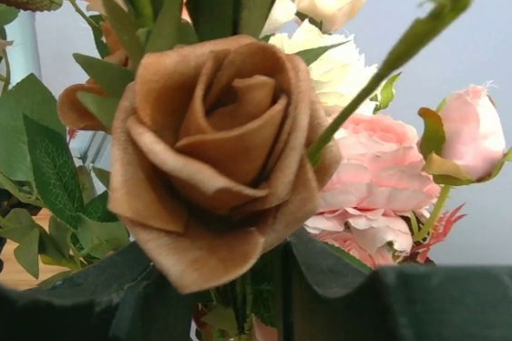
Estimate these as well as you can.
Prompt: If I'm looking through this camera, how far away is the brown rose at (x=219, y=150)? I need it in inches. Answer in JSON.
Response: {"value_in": 3.0}

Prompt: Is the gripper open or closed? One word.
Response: Open

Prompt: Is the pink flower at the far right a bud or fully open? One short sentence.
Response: It is still a mostly closed bud.

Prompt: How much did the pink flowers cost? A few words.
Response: Can't tell from the photo.

